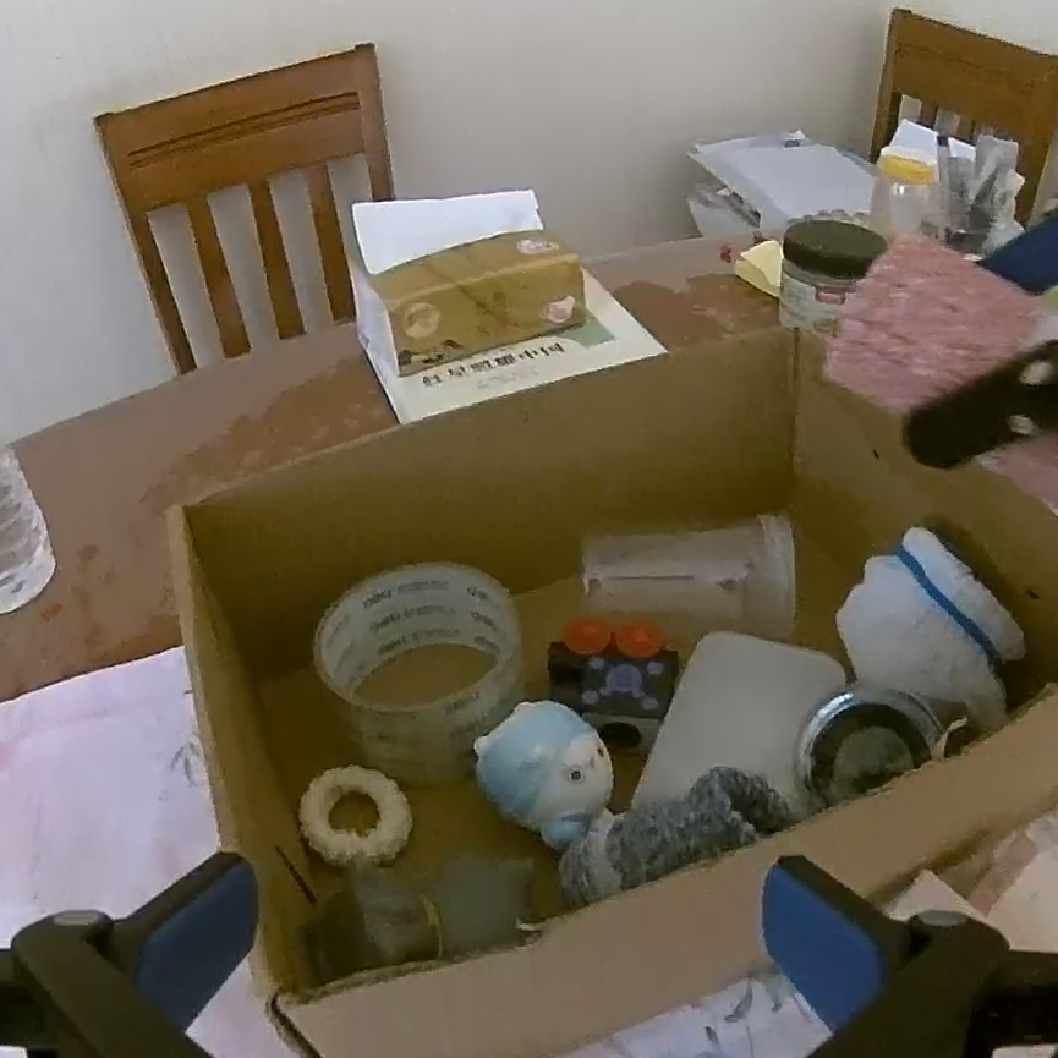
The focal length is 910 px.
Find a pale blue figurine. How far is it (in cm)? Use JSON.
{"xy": [549, 765], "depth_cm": 31.1}
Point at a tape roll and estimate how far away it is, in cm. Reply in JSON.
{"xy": [418, 673], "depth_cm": 40.0}
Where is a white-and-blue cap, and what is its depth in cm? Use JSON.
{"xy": [931, 621], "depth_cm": 31.5}
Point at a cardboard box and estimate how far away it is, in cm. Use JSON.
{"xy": [475, 1021], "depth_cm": 22.6}
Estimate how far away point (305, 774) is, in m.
0.366
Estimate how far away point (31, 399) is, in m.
1.195
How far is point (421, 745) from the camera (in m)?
0.339
